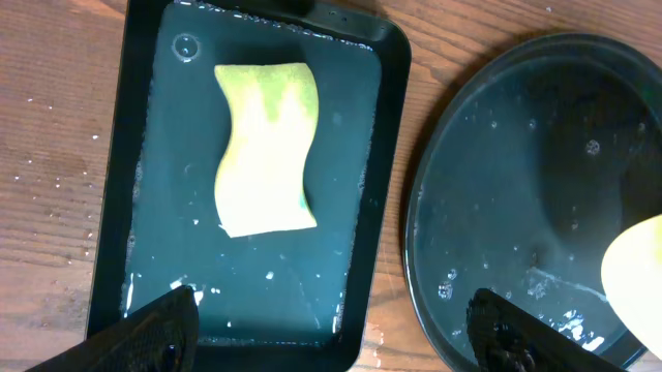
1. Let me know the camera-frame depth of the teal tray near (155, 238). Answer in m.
About 0.247 metres.
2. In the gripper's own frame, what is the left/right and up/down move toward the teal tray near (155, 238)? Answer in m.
Move the gripper 0.131 metres left and 0.071 metres down.
